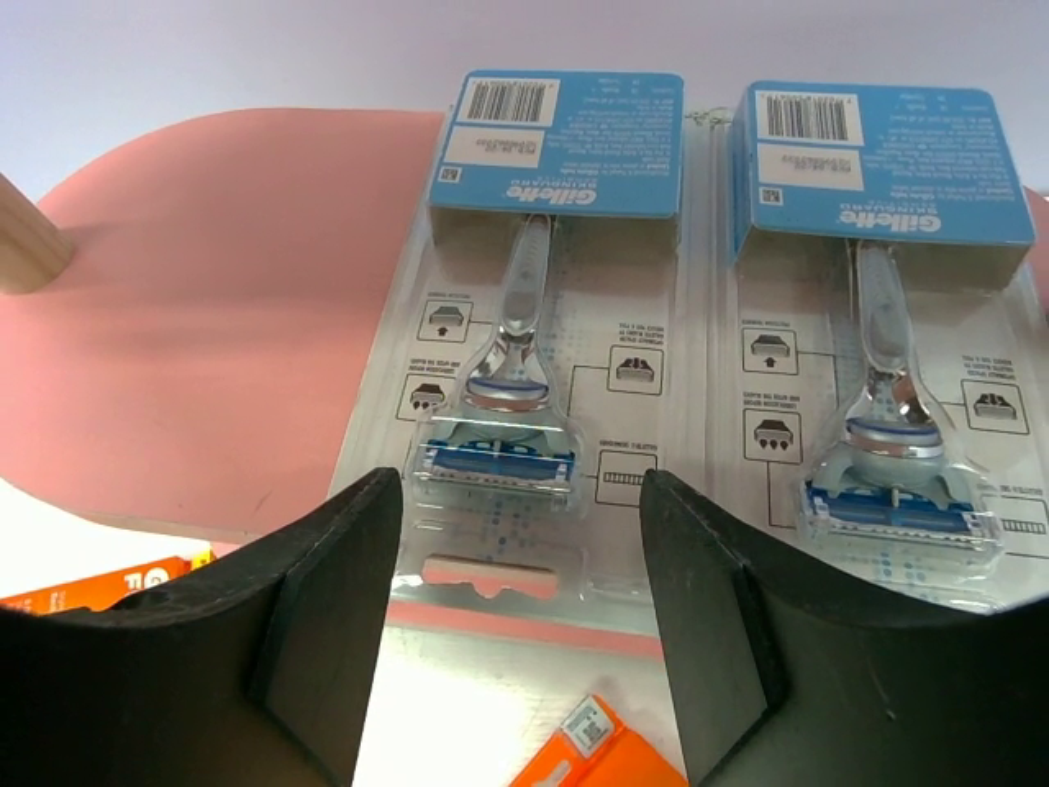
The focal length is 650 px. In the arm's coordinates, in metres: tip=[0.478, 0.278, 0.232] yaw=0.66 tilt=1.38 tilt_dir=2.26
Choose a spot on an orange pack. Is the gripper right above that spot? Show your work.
Orange pack: at (592, 753)
Spot straight below the gripper: (521, 514)
Error right in the image ≈ 0.015 m
Error up in the image ≈ -0.059 m
Image right, in the arm's axes = (cos(yaw), sin(yaw)) = (cos(0.66), sin(0.66)) = (0.790, 0.613)
Image up, in the arm's axes = (-sin(yaw), cos(yaw)) = (-0.613, 0.790)
Move = error right · image right + error up · image up = 0.015 · (0.790, 0.613) + (-0.059) · (-0.613, 0.790) = (0.048, -0.037) m
Goal = tip + move = (0.478, 0.278) + (0.048, -0.037) = (0.526, 0.241) m
Distance to move = √(0.048² + (-0.037)²) = 0.061 m
Lined up (within 0.02 m)? 0.061 ≥ 0.02, so no
